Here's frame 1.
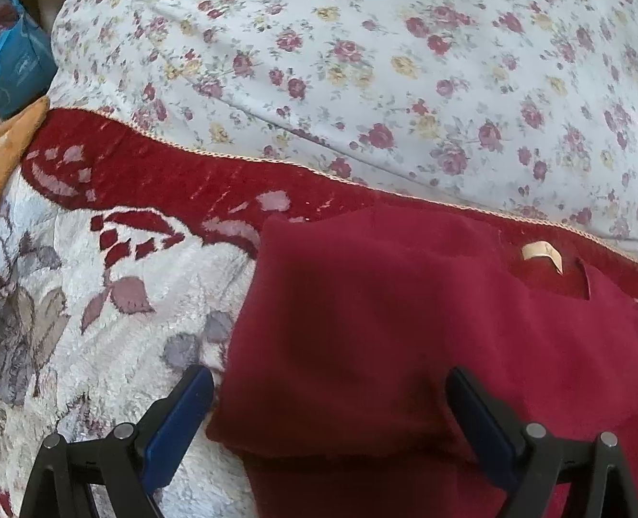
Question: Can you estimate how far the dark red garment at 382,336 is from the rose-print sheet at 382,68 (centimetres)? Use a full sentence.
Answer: Between the rose-print sheet at 382,68 and the dark red garment at 382,336, the distance is 25.2 cm.

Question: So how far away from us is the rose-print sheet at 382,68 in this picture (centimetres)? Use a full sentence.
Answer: Along the camera's viewing axis, the rose-print sheet at 382,68 is 24.1 cm out.

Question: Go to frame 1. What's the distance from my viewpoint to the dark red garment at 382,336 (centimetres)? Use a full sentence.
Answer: Along the camera's viewing axis, the dark red garment at 382,336 is 13.0 cm out.

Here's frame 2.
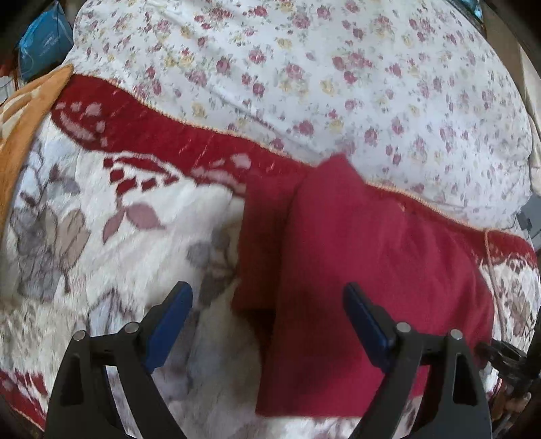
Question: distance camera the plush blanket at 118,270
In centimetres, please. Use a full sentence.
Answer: Relative to the camera, the plush blanket at 118,270 sits at a depth of 14.9 cm.

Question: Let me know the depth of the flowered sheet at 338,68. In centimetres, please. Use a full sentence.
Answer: In camera coordinates, the flowered sheet at 338,68 has a depth of 24.8 cm.

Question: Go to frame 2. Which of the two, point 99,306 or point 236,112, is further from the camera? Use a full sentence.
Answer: Comparing how far point 99,306 and point 236,112 are from the camera, the farther is point 236,112.

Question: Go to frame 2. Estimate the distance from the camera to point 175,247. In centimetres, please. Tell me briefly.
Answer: From the lens, point 175,247 is about 16.5 cm away.

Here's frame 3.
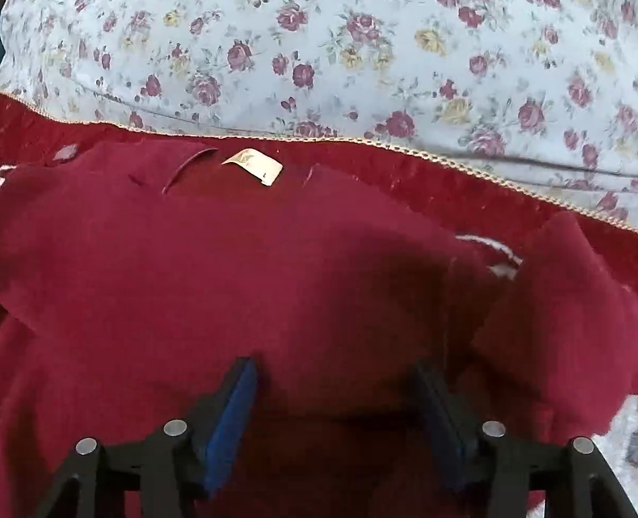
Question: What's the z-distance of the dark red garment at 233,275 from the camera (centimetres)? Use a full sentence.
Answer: The camera is separated from the dark red garment at 233,275 by 15.0 cm.

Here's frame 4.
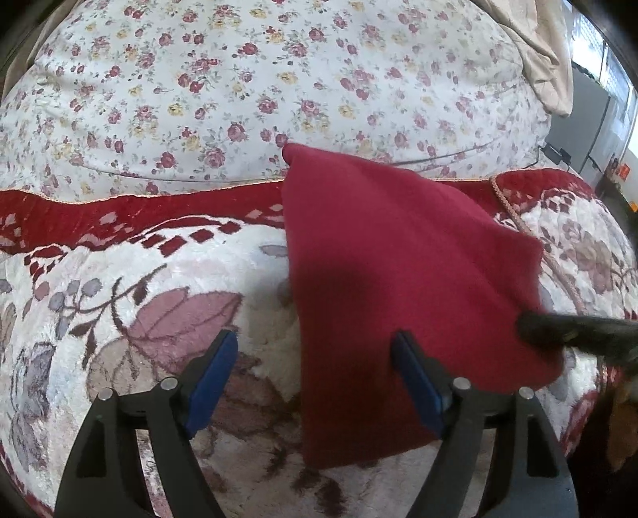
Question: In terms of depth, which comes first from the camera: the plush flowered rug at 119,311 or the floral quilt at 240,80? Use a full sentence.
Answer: Out of the plush flowered rug at 119,311 and the floral quilt at 240,80, closest to the camera is the plush flowered rug.

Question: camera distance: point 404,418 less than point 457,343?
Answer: yep

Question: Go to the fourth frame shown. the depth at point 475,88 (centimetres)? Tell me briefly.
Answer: Measured from the camera, point 475,88 is 37.0 cm away.

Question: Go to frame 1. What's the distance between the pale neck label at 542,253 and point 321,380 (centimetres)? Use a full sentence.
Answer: The vector from the pale neck label at 542,253 to point 321,380 has a length of 21.7 cm.

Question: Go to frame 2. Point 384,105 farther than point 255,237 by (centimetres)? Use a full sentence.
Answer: Relative to the camera, point 384,105 is deeper than point 255,237 by 10.2 cm.

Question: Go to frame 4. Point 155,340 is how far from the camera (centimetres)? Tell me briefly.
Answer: Measured from the camera, point 155,340 is 14.2 cm away.

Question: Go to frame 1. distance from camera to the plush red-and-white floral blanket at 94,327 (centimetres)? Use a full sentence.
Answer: The plush red-and-white floral blanket at 94,327 has a depth from the camera of 17.0 cm.

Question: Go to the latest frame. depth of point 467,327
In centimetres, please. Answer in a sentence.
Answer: The distance from the camera to point 467,327 comes out to 12.5 cm.

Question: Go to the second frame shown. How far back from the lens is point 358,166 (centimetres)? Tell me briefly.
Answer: In camera coordinates, point 358,166 has a depth of 32.7 cm.

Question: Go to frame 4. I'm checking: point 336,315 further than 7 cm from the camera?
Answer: yep

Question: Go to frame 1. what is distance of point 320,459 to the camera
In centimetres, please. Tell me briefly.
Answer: The z-distance from the camera to point 320,459 is 10.3 cm.

